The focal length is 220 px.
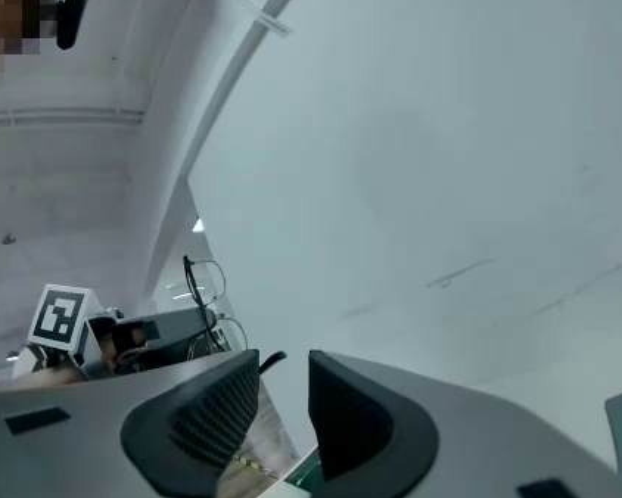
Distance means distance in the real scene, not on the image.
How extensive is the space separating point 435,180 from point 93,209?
14.466 ft

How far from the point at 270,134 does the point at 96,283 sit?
19.451 ft

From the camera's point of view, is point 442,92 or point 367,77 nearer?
point 442,92

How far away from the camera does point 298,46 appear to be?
0.608 meters

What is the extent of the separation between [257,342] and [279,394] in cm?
29.6

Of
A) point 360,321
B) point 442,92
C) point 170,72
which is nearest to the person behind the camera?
point 442,92

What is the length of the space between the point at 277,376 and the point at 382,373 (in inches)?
43.17

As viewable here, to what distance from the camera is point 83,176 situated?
1981mm

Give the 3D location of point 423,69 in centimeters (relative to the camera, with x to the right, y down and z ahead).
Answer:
(28.2, -41.8, 42.0)

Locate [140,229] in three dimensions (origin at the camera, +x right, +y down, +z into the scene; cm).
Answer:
(-215.1, -24.4, 232.3)

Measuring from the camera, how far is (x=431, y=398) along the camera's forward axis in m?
0.064

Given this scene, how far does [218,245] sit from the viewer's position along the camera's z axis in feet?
3.726

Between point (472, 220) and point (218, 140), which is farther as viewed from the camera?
point (218, 140)

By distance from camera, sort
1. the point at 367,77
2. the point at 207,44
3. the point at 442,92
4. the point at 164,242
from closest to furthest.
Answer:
the point at 442,92 → the point at 367,77 → the point at 207,44 → the point at 164,242

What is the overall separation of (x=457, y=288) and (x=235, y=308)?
1022 millimetres

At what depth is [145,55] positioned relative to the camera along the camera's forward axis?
1.208 metres

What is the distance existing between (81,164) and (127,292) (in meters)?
3.790

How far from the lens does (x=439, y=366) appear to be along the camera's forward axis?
0.520 meters

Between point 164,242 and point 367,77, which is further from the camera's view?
point 164,242

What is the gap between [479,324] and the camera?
1.478 feet

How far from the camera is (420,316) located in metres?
0.543

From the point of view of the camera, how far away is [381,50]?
0.463 metres

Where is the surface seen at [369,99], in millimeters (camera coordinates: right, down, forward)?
(165, -395, 522)
